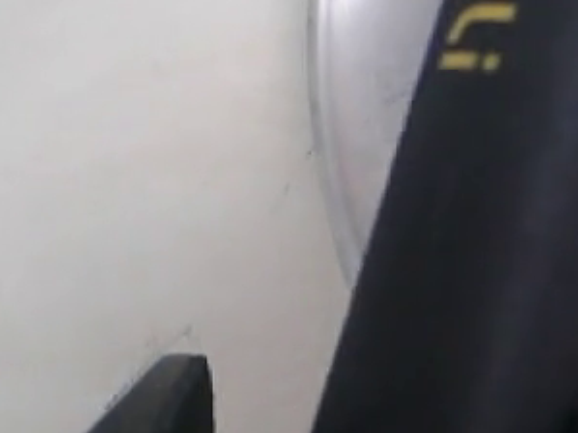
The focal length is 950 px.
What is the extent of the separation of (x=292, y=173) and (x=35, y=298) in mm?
154

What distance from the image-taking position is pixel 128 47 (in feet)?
1.011

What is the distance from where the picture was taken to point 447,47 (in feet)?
0.345

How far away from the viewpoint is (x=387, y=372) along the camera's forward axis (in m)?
0.100

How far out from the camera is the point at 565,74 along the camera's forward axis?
0.315ft

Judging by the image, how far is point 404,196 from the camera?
4.13 inches

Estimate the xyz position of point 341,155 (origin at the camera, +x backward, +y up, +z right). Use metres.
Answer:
(-0.219, 0.014, 0.012)

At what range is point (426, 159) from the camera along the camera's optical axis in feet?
0.337

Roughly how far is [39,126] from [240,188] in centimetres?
13.6

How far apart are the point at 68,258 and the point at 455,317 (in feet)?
0.832

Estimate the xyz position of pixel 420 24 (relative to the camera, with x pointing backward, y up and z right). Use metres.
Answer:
(-0.207, 0.042, 0.029)

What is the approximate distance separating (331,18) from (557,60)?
0.135m

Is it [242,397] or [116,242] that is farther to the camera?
[116,242]

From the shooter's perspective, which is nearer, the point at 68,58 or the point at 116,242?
the point at 116,242

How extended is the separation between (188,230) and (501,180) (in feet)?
0.601

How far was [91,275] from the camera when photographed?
319 millimetres

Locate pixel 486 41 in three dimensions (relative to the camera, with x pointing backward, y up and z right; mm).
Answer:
(-100, 19, 21)

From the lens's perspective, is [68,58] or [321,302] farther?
[68,58]

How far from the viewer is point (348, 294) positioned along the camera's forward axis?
21.5 centimetres

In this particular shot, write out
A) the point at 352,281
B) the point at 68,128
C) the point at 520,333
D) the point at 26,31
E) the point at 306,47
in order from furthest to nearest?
the point at 26,31 → the point at 68,128 → the point at 306,47 → the point at 352,281 → the point at 520,333

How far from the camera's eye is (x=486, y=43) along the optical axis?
0.100m

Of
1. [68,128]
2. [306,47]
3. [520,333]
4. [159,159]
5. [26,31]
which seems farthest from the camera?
[26,31]
